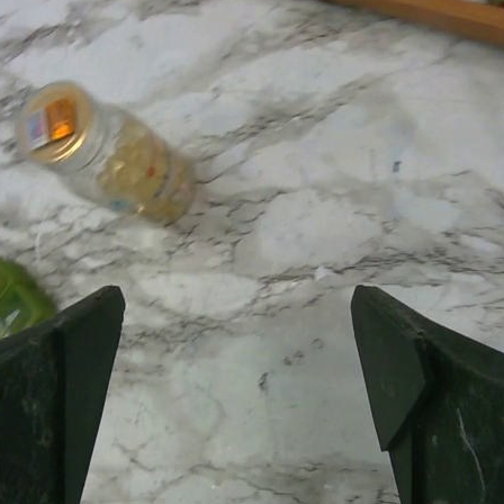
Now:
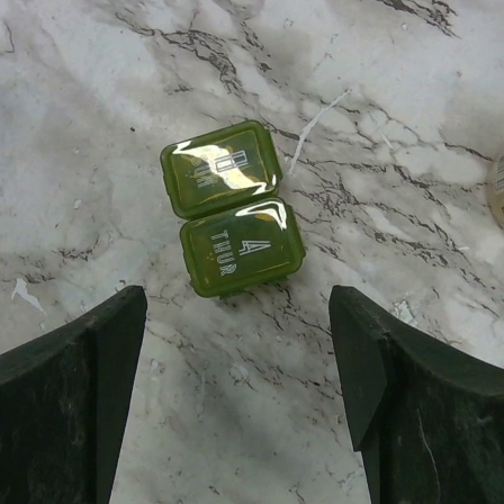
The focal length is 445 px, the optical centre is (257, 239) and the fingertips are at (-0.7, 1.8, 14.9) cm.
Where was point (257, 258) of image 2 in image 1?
[17, 321]
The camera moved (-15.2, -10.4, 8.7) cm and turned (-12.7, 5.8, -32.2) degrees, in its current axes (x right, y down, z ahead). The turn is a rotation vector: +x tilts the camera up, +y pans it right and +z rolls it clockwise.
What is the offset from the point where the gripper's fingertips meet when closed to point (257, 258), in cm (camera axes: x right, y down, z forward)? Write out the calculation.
Match in image 1: (17, 321)
Lens distortion: small
Corrected for the turn = (17, 321) rotated by (12.7, -5.8, 32.2) degrees = (-27, 64)
Parallax in x = -27 - 257 = -284 px
Pixels from centre = -27 - 257 = -284 px
Depth = (focal length · move right - pixels from centre · move ahead) / parallax = (445 · (-15.2) - (-284) · 8.7) / (-284) = (-6764 - (-2470.8)) / (-284) = -4293.2 / (-284) = 15.1 cm
Right of the camera = (x - centre x) · depth / focal length = (257 - 257) · 15.1 / 445 = 0.0 cm
Down from the camera = (y - centre y) · depth / focal length = (258 - 239) · 15.1 / 445 = 0.6 cm
Offset = (right, down, depth) - fingertips = (0.0, 0.6, 15.1) - (-0.7, 1.8, 14.9) = (0.7, -1.2, 0.2) cm
Between the fingers? maybe
